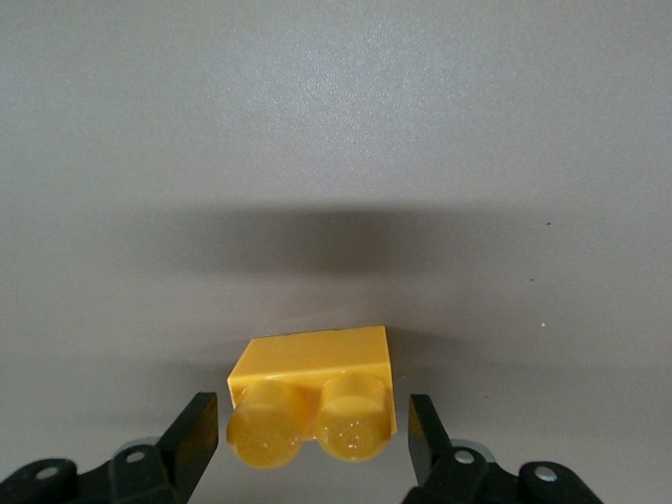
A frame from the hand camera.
Of point [581, 449] and the yellow block located at [314, 396], the one in front from the camera's view is the yellow block located at [314, 396].
From where the picture was taken, point [629, 234] is about 173 millimetres away.
The distance between the lens and point [124, 301] is 184 millimetres.
The actual distance between point [581, 449] and the yellow block located at [314, 396] is close to 140 millimetres.
